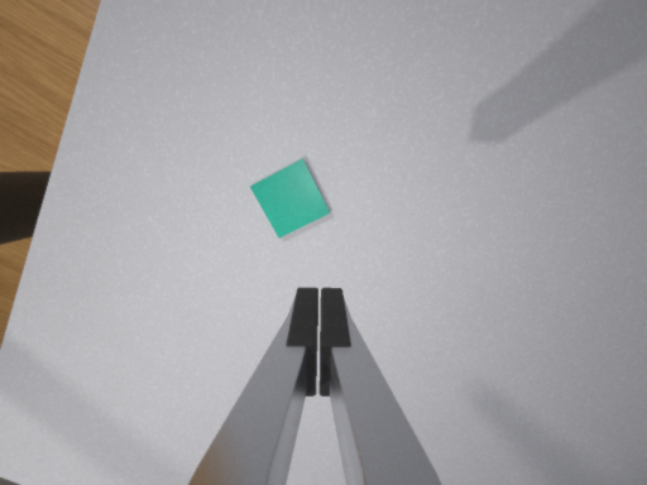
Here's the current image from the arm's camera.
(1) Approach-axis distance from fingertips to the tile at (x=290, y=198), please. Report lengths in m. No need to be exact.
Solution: 0.11 m
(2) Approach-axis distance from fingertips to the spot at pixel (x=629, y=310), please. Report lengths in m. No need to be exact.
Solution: 0.10 m
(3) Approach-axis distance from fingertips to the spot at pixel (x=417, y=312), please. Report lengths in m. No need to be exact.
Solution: 0.10 m
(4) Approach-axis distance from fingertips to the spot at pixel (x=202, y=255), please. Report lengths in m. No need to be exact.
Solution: 0.11 m
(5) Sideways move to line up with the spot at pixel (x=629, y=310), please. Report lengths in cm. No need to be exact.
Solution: 28 cm to the right
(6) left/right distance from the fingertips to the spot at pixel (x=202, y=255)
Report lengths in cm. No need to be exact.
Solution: 10 cm to the left
